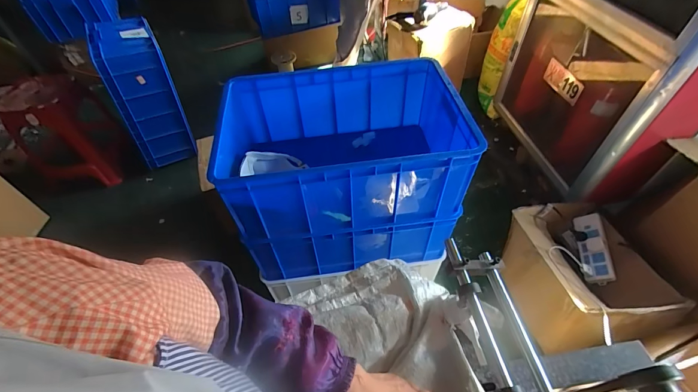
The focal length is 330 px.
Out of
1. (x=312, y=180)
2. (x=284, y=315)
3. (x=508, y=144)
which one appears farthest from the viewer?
(x=508, y=144)

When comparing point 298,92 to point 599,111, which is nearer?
point 298,92

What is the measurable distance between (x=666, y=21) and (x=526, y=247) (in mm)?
741

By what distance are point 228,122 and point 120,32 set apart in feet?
3.122

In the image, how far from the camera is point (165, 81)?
5.044ft

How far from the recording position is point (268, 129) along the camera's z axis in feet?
3.683

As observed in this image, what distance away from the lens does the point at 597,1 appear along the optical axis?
107.7 centimetres

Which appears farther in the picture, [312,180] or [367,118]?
[367,118]

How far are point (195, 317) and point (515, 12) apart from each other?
1.965 metres

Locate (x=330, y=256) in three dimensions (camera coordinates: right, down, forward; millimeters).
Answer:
(-57, 187, 1028)

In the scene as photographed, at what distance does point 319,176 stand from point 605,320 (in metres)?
0.843

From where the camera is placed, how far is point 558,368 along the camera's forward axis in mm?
532

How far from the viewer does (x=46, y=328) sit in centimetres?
19.1

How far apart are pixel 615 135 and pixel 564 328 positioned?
627mm

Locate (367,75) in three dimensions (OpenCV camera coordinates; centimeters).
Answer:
(5.4, -36.2, 100.1)

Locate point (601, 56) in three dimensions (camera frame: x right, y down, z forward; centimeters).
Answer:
(129.2, -71.7, 173.4)

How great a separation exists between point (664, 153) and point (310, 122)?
1.154 m

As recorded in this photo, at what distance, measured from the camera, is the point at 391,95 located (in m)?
1.081

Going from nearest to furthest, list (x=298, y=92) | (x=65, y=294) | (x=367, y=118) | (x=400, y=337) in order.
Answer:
(x=65, y=294) < (x=400, y=337) < (x=298, y=92) < (x=367, y=118)

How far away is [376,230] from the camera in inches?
36.16

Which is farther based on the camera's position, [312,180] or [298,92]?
[298,92]

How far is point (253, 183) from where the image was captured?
0.718m

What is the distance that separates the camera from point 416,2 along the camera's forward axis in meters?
1.997
